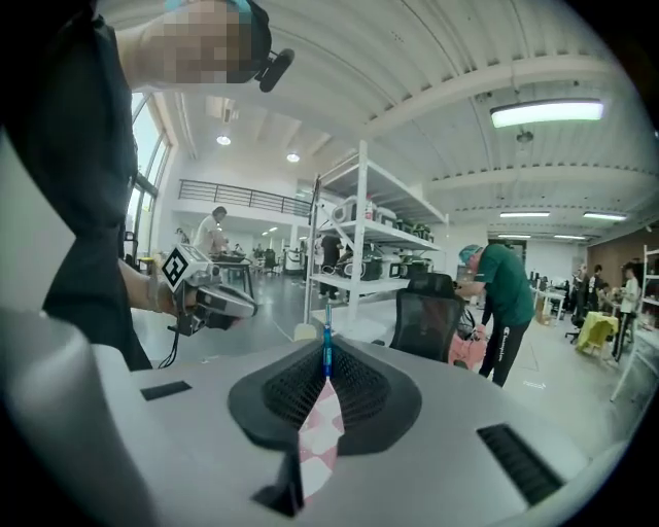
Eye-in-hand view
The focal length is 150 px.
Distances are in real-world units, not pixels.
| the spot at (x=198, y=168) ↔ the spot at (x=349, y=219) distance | 21.7 ft. |
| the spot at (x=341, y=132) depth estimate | 5.1 ft. |
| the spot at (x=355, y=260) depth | 3.0 ft. |
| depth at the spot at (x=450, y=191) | 9.2 ft. |
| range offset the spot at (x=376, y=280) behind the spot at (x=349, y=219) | 0.7 ft. |
